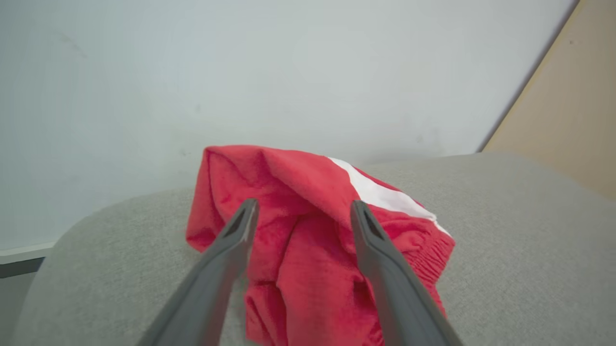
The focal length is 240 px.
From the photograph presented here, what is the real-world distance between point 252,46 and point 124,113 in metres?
0.232

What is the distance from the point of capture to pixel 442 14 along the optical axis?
0.490 m

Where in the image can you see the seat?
(505,216)

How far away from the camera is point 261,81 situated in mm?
429

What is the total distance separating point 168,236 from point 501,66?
939 millimetres

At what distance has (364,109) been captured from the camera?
1.859ft

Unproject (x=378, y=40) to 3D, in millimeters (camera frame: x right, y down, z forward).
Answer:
(144, -307, 471)

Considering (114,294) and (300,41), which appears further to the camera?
(300,41)

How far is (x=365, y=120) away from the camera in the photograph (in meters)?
0.593

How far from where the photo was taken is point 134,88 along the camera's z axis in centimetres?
35.1

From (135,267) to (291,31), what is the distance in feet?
1.356

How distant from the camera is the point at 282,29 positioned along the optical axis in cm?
38.9

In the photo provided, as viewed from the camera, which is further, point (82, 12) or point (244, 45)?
point (244, 45)

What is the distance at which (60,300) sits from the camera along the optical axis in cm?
15.4

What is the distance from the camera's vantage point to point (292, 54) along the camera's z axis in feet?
1.380

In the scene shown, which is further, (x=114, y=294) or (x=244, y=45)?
(x=244, y=45)

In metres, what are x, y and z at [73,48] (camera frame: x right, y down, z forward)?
(-0.311, -0.190, 0.292)

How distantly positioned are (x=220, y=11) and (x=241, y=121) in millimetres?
175
